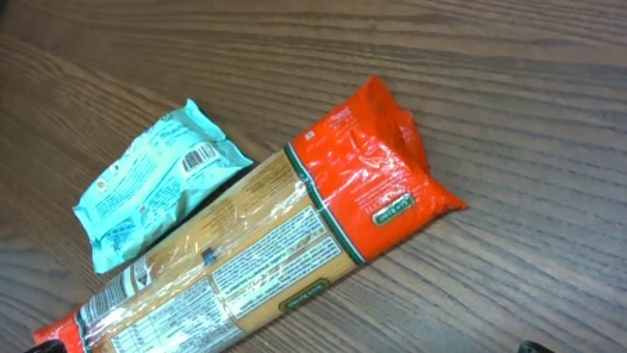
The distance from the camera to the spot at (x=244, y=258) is 26.3 cm.
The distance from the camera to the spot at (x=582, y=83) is 25.7 cm.
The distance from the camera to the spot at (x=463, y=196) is 26.2 cm.
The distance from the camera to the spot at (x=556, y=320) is 22.7 cm.
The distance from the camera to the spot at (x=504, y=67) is 27.6 cm.
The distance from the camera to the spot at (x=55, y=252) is 37.0 cm.
